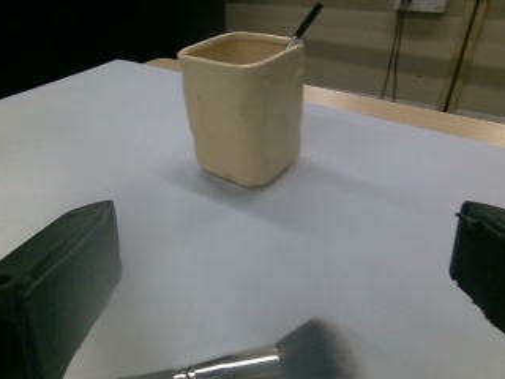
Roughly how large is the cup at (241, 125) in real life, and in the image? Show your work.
Real span ≈ 13.6 cm
Edges: (241, 32), (241, 185)
Span in the image = 185 − 32 = 153 px
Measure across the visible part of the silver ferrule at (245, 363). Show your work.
Real span ≈ 4.0 cm
Edges: (196, 363), (278, 363)
Span in the image = 278 − 196 = 82 px
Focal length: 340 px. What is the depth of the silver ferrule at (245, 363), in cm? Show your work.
Distance from the camera = focal length × real span / span in the image = 340 × 4.0 / 82 = 16.6 cm
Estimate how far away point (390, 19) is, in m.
1.293
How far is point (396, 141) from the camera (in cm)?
35.0
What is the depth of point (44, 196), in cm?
31.0
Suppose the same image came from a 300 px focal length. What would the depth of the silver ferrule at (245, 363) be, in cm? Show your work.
Distance from the camera = focal length × real span / span in the image = 300 × 4.0 / 82 = 14.6 cm
